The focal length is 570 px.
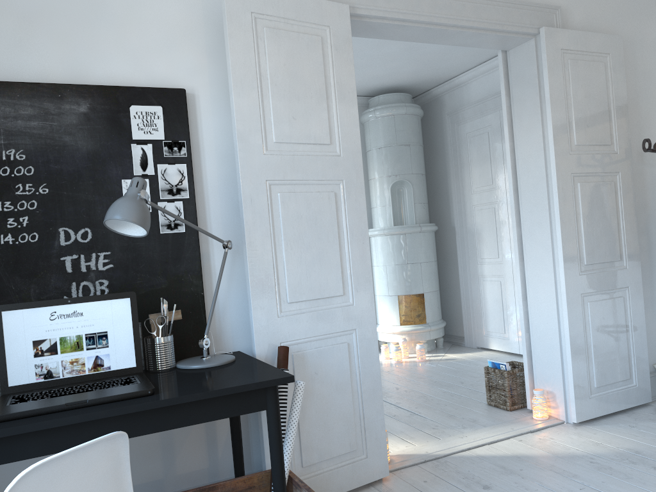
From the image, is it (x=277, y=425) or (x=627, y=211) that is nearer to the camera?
(x=277, y=425)

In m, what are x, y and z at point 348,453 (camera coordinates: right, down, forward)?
(0.10, 0.93, 2.69)

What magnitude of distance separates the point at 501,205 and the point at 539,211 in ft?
6.58

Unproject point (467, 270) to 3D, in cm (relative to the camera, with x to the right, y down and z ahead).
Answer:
(147, 14, 595)

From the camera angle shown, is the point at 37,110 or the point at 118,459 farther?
the point at 37,110

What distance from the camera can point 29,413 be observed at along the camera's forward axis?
1.61m

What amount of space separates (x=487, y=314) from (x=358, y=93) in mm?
2701

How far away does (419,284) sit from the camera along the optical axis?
19.2 feet

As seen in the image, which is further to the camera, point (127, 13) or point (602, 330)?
point (602, 330)

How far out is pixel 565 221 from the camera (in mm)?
3336

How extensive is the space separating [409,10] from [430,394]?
2716 millimetres

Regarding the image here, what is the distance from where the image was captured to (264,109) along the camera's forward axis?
2.51 meters

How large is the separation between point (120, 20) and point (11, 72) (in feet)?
1.61

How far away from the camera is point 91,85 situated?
2301 mm

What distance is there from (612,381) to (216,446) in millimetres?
2422

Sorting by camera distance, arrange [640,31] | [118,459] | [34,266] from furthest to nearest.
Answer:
[640,31]
[34,266]
[118,459]

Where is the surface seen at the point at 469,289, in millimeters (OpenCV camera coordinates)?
(1481, 344, 5957)

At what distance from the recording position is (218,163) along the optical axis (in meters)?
2.56

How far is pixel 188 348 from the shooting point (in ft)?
7.96

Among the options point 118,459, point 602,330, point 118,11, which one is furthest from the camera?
point 602,330

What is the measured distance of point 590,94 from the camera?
3.45 metres

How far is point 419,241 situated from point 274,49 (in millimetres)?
3613

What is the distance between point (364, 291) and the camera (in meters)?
2.77
